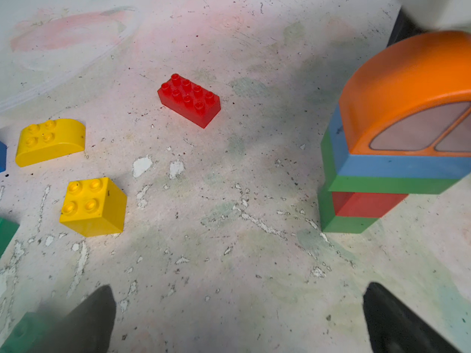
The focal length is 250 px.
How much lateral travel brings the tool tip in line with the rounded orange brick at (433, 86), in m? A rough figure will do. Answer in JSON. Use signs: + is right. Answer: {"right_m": 0.07}
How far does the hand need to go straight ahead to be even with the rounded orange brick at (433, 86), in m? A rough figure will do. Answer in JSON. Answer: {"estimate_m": 0.03}
